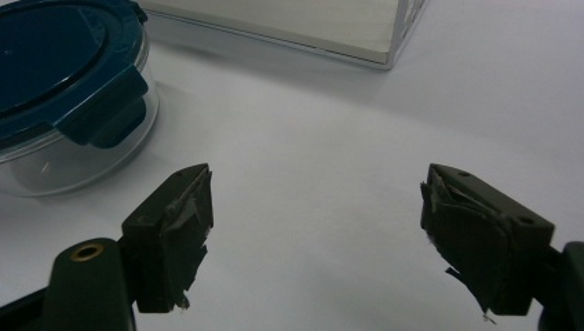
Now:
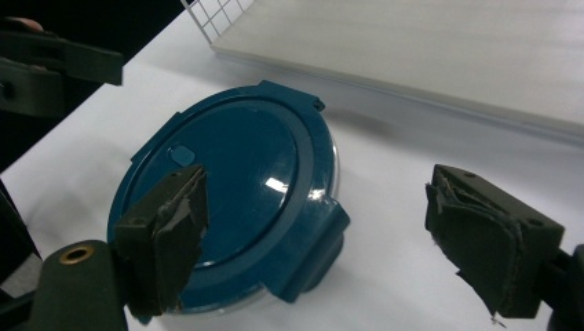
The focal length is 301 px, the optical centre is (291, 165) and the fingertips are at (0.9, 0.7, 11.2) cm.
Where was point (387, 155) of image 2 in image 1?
[219, 76]
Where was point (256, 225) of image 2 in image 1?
[48, 83]
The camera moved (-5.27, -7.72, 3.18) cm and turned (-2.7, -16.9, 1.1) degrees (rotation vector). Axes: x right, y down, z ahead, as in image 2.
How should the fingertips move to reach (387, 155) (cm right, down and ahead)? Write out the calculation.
Match in image 1: (219, 76)
Lens distortion: small
Corrected for the turn = (219, 76) rotated by (2.7, 16.9, -1.1) degrees = (307, 63)
Parallax in y = 63 - 155 = -92 px
Pixels from centre = 63 - 165 = -102 px
Depth = (focal length · move down - pixels from centre · move ahead) / parallax = (301 · (-7.72) - (-102) · 3.18) / (-92) = (-2323.72 - (-324.36)) / (-92) = -1999.36 / (-92) = 21.7 cm
Right of the camera = (x - centre x) · depth / focal length = (387 - 291) · 21.7 / 301 = 6.9 cm
Down from the camera = (y - centre y) · depth / focal length = (155 - 165) · 21.7 / 301 = -0.7 cm
Offset = (right, down, depth) - fingertips = (6.9, -0.7, 21.7) - (0.9, 0.7, 11.2) = (6.0, -1.4, 10.5) cm
Between the fingers? no
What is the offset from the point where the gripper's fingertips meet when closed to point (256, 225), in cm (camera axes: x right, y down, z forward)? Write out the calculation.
Match in image 1: (48, 83)
Lens distortion: small
Corrected for the turn = (48, 83) rotated by (2.7, 16.9, -1.1) degrees = (166, 85)
Parallax in y = 85 - 225 = -140 px
Pixels from centre = 85 - 165 = -80 px
Depth = (focal length · move down - pixels from centre · move ahead) / parallax = (301 · (-7.72) - (-80) · 3.18) / (-140) = (-2323.72 - (-254.4)) / (-140) = -2069.32 / (-140) = 14.8 cm
Right of the camera = (x - centre x) · depth / focal length = (256 - 291) · 14.8 / 301 = -1.7 cm
Down from the camera = (y - centre y) · depth / focal length = (225 - 165) · 14.8 / 301 = 3.0 cm
Offset = (right, down, depth) - fingertips = (-1.7, 3.0, 14.8) - (0.9, 0.7, 11.2) = (-2.6, 2.3, 3.6) cm
Between the fingers? no
